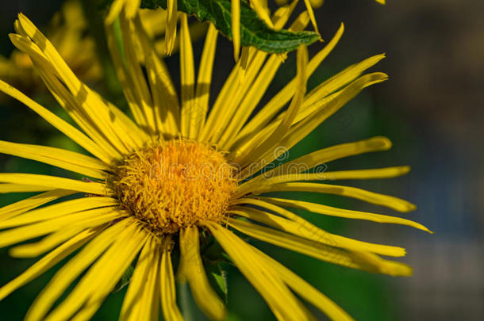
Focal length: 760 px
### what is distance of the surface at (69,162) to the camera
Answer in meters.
0.153 meters from the camera.

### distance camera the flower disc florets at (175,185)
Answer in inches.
6.0 inches from the camera.

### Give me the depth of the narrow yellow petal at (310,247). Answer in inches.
Its depth is about 5.1 inches.

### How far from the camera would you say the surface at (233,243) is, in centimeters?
Roughly 13.4 centimeters.

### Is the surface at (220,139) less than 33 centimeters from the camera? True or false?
true

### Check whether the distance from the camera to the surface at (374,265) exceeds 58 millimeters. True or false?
true

